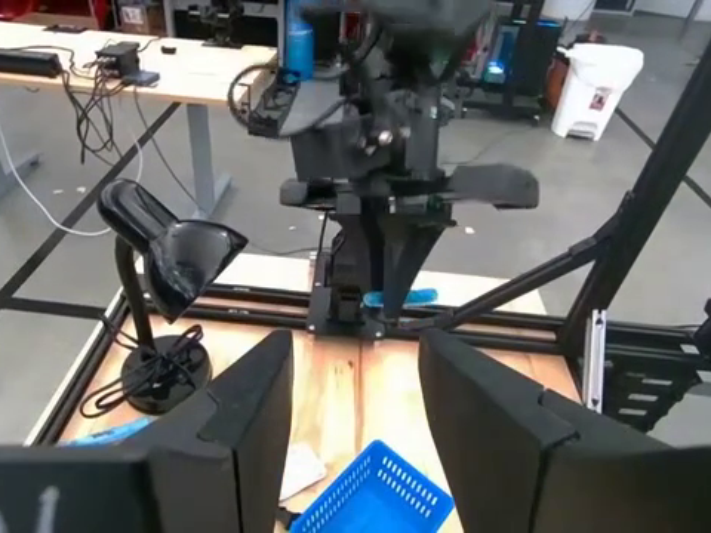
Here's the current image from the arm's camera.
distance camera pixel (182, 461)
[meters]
0.04 m, roughly.
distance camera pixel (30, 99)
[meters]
3.48 m, roughly.
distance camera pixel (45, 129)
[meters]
3.15 m, roughly.
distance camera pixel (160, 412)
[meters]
0.64 m, roughly.
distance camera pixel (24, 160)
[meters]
2.75 m, roughly.
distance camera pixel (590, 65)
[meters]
3.61 m, roughly.
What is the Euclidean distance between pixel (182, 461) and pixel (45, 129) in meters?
I'd say 3.90 m.
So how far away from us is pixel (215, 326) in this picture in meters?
Estimated at 0.78 m.
